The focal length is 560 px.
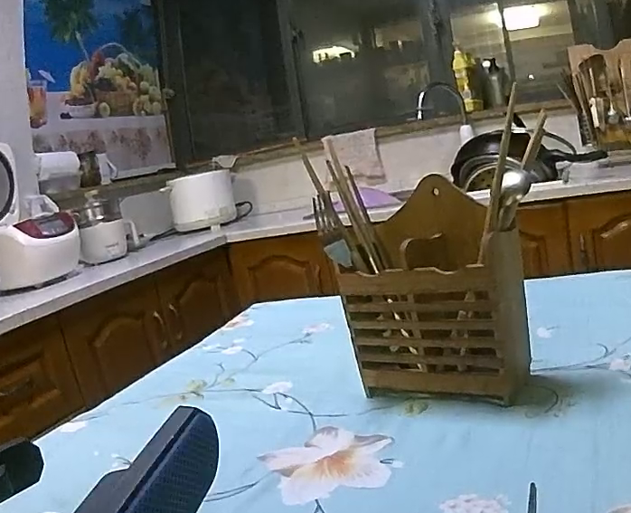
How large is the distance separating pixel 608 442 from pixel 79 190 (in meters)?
1.982

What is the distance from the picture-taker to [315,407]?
49.0 centimetres

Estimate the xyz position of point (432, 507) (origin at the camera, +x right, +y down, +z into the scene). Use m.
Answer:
(0.065, 0.152, 0.308)

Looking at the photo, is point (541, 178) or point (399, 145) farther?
point (399, 145)

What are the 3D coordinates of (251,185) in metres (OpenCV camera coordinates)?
(-0.278, -0.301, 2.374)

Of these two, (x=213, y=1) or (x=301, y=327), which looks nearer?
(x=301, y=327)

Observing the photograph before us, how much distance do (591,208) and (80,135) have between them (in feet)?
6.201

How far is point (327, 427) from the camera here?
44.8 cm

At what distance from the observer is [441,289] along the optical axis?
423 millimetres

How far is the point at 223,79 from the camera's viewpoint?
2516mm

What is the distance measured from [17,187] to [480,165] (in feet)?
4.785

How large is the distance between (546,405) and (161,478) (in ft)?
1.200

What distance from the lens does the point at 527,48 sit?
190.4cm

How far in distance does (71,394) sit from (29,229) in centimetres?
45.2

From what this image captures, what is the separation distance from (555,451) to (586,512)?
72mm

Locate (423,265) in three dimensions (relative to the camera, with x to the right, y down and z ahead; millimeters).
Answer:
(88, 7, 451)

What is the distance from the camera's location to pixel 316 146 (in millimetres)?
2224

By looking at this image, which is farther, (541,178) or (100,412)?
(541,178)

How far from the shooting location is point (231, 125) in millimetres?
2532

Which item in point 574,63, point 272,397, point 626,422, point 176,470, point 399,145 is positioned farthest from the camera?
point 399,145

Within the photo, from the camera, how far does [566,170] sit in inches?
60.30

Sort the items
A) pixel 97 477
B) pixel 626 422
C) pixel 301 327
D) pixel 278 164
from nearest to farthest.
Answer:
pixel 626 422 → pixel 97 477 → pixel 301 327 → pixel 278 164

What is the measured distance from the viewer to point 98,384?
1282 mm
